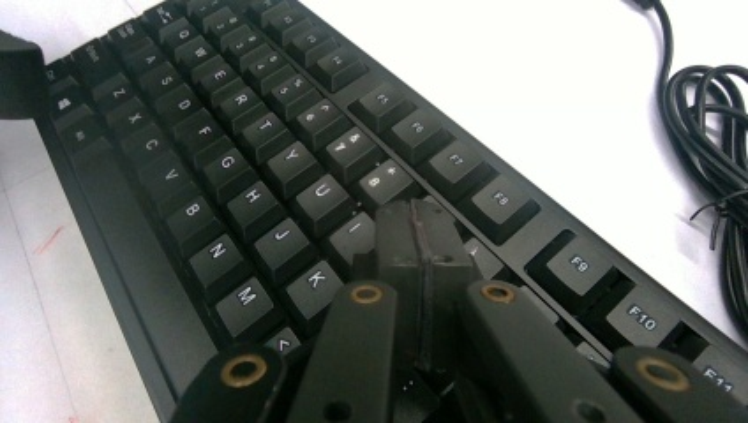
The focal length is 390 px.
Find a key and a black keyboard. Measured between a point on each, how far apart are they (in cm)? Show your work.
Key: pixel (284, 251), depth: about 11.6 cm
Black keyboard: pixel (237, 136), depth: about 14.4 cm
Gap in the image plane: about 4.7 cm
Depth gap = 14.4 - 11.6 = 2.8 cm
Distance = sqrt(gap in the image plane^2 + depth gap^2) = sqrt(4.7^2 + 2.8^2) = 5.5 cm
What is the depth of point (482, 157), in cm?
12.4
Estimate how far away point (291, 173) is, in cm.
12.9
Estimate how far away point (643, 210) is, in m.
0.14
